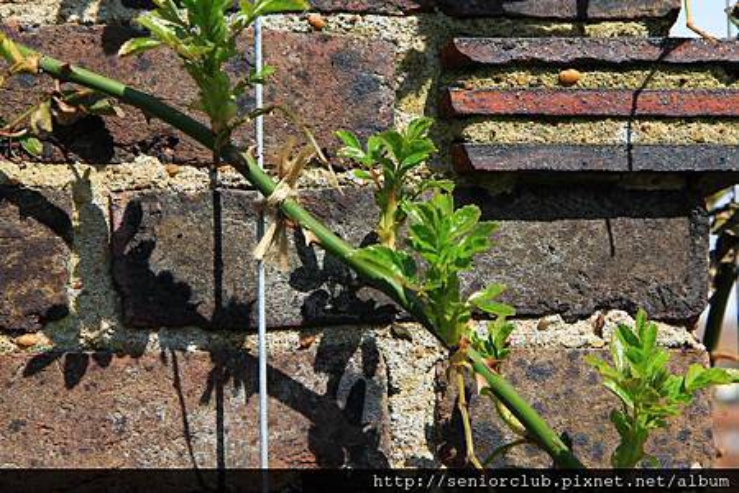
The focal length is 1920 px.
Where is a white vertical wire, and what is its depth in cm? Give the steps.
Location: (261, 268)
Edge pixels: (258, 18), (265, 488)
Size in pixels = sqrt((265 - 258)^2 + (488 - 18)^2) = 470 px
True size ≈ 16.8 cm
Depth = focal length * true size / size in pixels = 1920 * 16.8 / 470 = 68.6 cm
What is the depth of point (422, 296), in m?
0.678
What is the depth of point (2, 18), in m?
0.702
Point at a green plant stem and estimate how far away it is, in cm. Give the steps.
Location: (524, 414)
Edge pixels: (467, 349), (575, 467)
Size in pixels = sqrt((575 - 467)^2 + (467 - 349)^2) = 160 px
True size ≈ 5.7 cm
Depth = focal length * true size / size in pixels = 1920 * 5.7 / 160 = 68.4 cm
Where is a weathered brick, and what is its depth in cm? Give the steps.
Location: (321, 290)
Edge pixels: (114, 265), (705, 250)
Size in pixels = sqrt((705 - 114)^2 + (265 - 250)^2) = 591 px
True size ≈ 22.0 cm
Depth = focal length * true size / size in pixels = 1920 * 22.0 / 591 = 71.5 cm
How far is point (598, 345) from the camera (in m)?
0.717
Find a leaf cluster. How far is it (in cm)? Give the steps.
Location: (442, 265)
Edge pixels: (413, 202), (495, 352)
Size in pixels = sqrt((495 - 413)^2 + (352 - 202)^2) = 171 px
True size ≈ 5.9 cm
Depth = focal length * true size / size in pixels = 1920 * 5.9 / 171 = 66.2 cm
